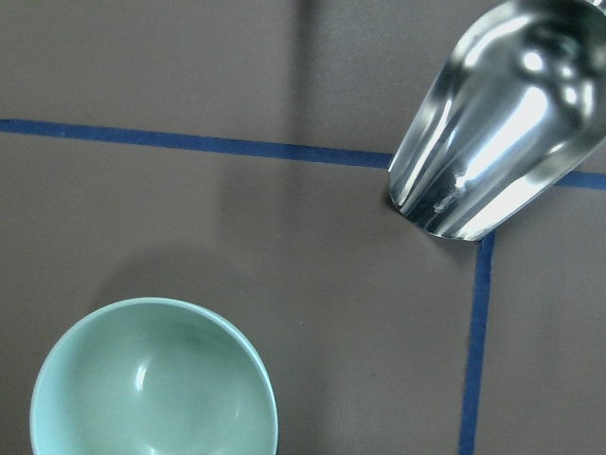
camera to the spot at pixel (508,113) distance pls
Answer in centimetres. 26.3 centimetres.
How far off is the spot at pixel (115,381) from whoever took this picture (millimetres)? 281 millimetres.
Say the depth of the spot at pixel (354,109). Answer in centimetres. 28.9 centimetres.
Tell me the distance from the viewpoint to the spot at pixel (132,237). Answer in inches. 11.7 inches.
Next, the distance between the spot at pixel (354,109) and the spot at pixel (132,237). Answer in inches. 6.8 inches.
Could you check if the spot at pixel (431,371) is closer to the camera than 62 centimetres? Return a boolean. True
